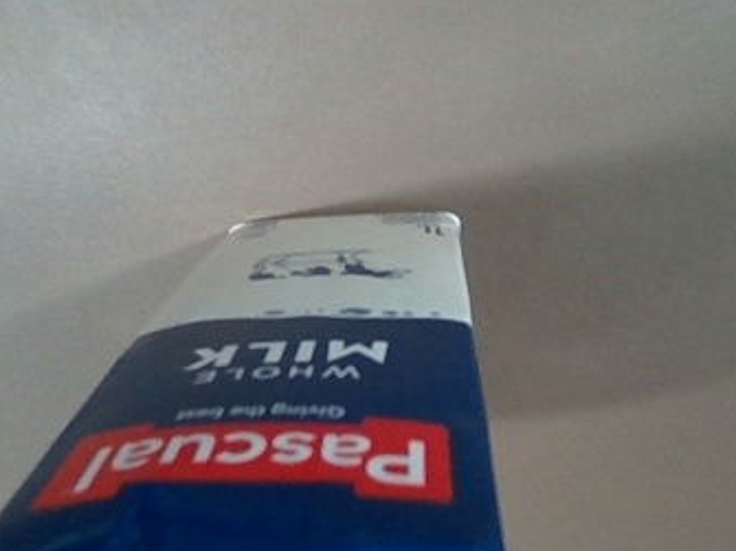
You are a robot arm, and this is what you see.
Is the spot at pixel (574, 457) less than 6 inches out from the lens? nope
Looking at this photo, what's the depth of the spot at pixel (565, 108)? approx. 26.6 centimetres
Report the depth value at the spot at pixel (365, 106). approx. 27.0 centimetres
